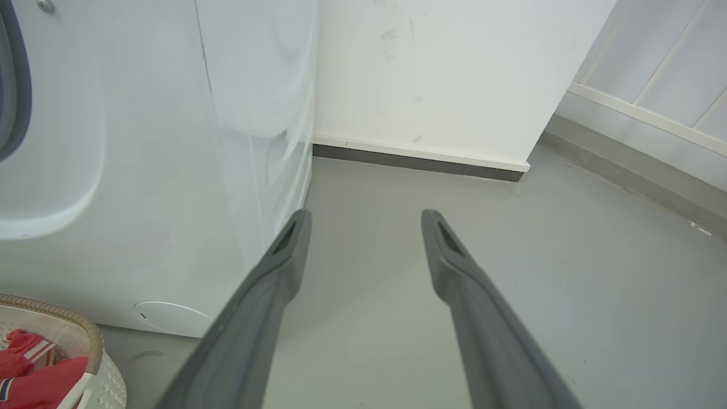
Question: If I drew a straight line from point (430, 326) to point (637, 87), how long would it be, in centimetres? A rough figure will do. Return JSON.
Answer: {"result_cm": 133}

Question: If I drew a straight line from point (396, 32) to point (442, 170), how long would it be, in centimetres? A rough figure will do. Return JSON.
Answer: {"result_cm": 44}

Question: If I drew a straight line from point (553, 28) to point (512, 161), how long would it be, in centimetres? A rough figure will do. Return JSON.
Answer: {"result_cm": 38}

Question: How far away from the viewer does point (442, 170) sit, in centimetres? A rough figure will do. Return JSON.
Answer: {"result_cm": 94}

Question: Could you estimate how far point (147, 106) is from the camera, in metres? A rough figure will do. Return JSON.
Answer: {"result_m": 0.18}

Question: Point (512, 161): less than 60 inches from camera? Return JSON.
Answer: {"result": true}

